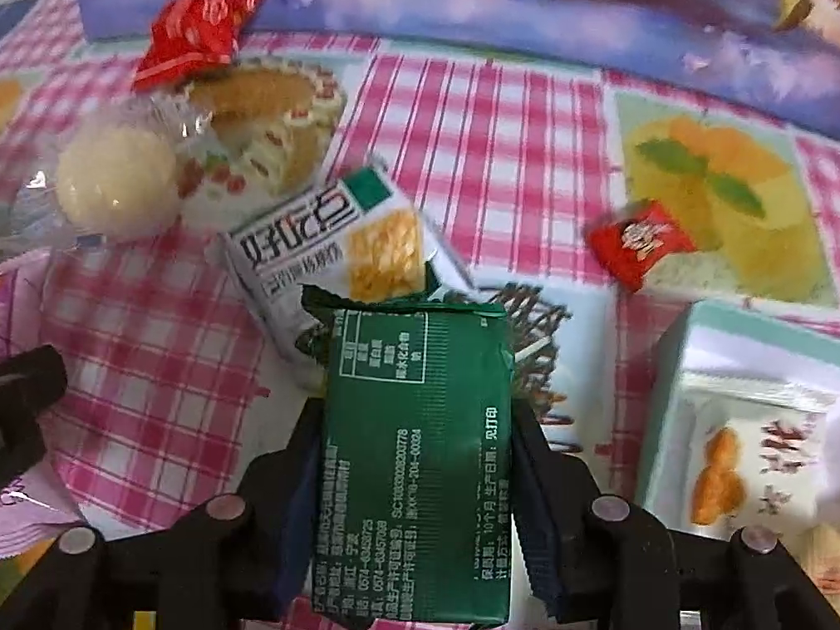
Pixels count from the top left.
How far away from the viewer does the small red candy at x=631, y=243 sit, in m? 0.182 meters
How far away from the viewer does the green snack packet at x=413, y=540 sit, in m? 0.092 meters
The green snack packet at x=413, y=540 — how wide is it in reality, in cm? 3.8 centimeters
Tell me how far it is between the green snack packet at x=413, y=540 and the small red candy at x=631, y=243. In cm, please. 13.9 centimeters
